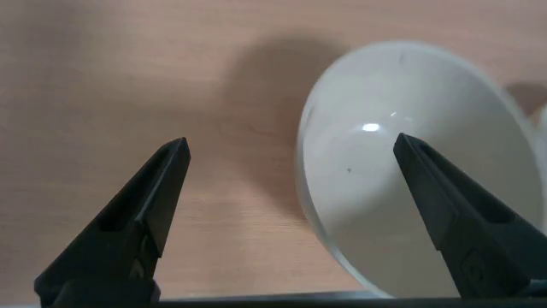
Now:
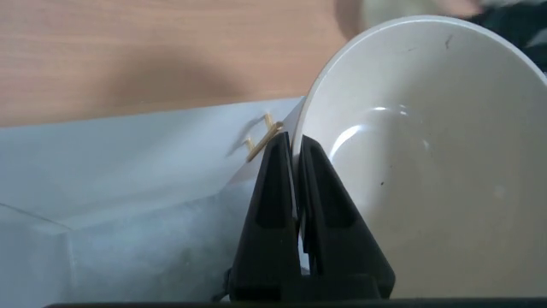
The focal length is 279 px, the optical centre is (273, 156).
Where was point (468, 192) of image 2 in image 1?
out of view
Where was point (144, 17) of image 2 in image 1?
[199, 199]
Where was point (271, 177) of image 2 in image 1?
on the gripper
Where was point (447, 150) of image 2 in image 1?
out of view
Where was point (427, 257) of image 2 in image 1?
out of view
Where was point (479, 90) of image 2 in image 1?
out of view
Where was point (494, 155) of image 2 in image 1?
out of view
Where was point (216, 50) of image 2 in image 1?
[287, 254]
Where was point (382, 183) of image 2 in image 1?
out of view
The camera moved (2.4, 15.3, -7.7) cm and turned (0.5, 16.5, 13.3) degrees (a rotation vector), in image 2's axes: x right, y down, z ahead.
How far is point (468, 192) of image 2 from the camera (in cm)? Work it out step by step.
Match in image 1: out of view, so can't triangulate
Depth by eye ≈ 16.0 cm
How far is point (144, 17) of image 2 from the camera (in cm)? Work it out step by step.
Match in image 1: (199, 199)
Lens distortion: small
With the camera's turn undone = (199, 199) rotated by (-0.5, -16.5, -13.3) degrees = (118, 235)
Parallax in y = 235 - 17 = 218 px
Pixels from centre = 235 - 156 = 79 px
Depth = (focal length × move down - pixels from centre × move ahead) / parallax = (279 × 15.3 - 79 × (-7.7)) / 218 = (4268.7 - (-608.3)) / 218 = 4877 / 218 = 22.4 cm
